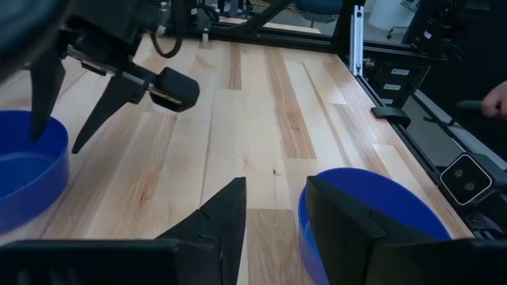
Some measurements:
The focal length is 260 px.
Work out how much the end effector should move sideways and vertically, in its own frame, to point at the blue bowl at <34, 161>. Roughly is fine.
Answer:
23 centimetres to the left / 5 centimetres down.
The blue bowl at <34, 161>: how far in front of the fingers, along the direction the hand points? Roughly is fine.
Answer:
Approximately 14 centimetres.
